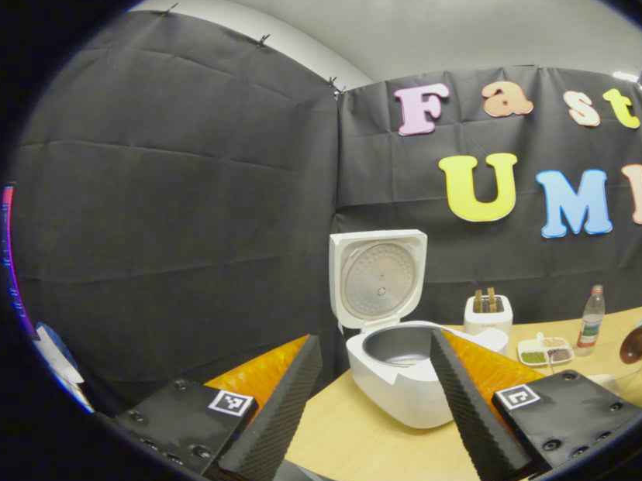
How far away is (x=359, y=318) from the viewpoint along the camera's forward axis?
58.2 centimetres

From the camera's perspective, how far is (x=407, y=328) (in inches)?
22.71

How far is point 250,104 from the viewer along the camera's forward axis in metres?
0.897

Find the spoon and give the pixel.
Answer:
(640, 341)

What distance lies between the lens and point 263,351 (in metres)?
0.936

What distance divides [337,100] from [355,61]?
6.562 ft

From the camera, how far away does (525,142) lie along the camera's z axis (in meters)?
0.713

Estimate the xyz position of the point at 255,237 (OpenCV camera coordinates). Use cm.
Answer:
(-25.9, -1.2, 95.2)

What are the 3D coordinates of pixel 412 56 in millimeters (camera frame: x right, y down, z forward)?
(982, -2561, 2075)

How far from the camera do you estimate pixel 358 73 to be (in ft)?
8.722

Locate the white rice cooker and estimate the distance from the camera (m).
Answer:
(405,376), 0.312 m

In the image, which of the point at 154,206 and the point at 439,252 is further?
the point at 439,252

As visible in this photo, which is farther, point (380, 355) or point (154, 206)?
point (154, 206)

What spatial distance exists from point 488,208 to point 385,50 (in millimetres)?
2813

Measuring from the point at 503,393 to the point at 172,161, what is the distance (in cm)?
90.4

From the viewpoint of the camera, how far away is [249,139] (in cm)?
91.5

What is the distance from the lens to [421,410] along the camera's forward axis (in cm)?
29.7

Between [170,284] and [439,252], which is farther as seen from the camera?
[439,252]

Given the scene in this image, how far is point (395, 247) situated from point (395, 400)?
1.267ft
